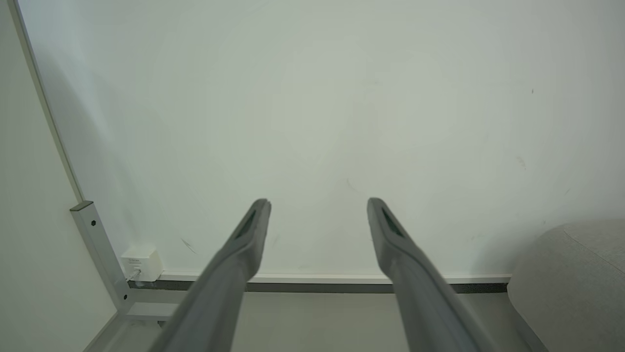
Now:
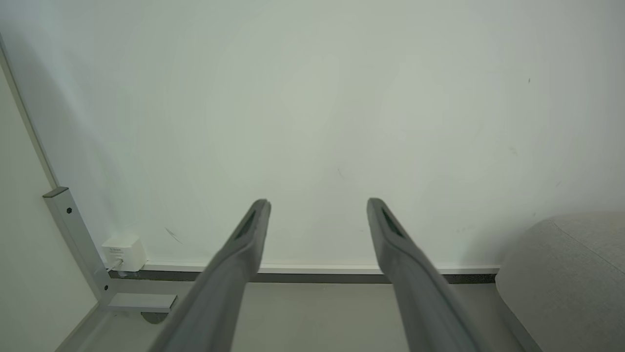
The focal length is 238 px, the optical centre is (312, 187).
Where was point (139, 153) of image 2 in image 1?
[158, 168]
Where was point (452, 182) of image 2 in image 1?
[460, 191]
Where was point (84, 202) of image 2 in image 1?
[106, 215]
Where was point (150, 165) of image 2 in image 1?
[168, 180]
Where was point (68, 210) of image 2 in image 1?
[92, 223]
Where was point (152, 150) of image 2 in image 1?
[170, 165]
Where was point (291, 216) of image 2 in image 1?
[302, 226]
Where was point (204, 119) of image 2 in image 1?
[219, 135]
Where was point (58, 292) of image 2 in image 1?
[82, 301]
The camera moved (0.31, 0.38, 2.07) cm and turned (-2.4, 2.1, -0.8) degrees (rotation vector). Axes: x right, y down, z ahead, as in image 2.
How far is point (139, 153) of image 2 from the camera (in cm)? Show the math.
Same point in image 1: (158, 168)
Lens distortion: small
With the camera's turn undone = (158, 168) rotated by (2.4, -2.1, 0.8) degrees = (145, 155)
Disparity in x = 145 - 139 = 6 px, too small to triangulate
Depth by eye ≈ 56.0 cm
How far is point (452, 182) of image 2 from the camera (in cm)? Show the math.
Same point in image 1: (460, 191)
Lens distortion: small
With the camera's turn undone = (460, 191) rotated by (2.4, -2.1, 0.8) degrees = (448, 183)
Disparity in x = 448 - 452 = -4 px, too small to triangulate
Depth by eye ≈ 58.9 cm
